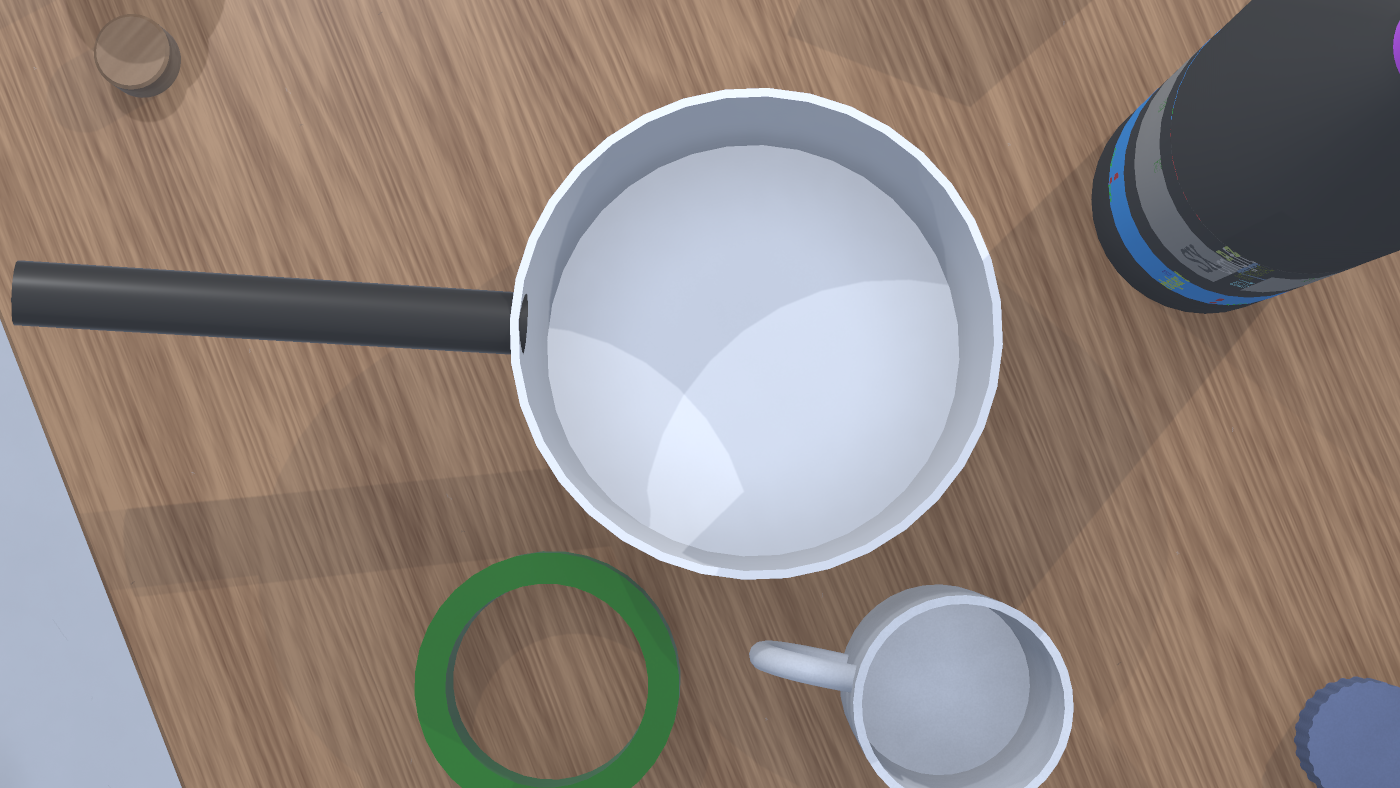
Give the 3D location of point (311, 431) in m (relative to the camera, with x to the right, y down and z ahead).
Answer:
(-0.150, 0.015, 0.864)

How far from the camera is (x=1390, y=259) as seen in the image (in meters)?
0.862

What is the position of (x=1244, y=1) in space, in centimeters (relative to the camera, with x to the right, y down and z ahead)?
(21.2, -15.3, 86.7)

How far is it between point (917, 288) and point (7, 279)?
354mm

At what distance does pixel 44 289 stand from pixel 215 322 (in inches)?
2.23

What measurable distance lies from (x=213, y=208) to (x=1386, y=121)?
46.5 cm

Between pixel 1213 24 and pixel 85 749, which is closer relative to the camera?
pixel 1213 24

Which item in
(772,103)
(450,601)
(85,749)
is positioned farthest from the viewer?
(85,749)

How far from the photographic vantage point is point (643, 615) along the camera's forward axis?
0.835 meters

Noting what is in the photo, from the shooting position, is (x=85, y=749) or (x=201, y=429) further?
(x=85, y=749)

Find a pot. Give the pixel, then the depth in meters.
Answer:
(684, 330), 0.860 meters

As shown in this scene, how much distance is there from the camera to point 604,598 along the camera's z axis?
0.836 metres

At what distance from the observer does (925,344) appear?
858 millimetres

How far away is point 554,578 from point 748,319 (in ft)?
0.409

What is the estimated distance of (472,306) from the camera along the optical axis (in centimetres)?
76.9

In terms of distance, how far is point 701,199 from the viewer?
0.862 m

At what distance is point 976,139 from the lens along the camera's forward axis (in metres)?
0.866

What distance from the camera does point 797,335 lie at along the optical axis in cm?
85.9
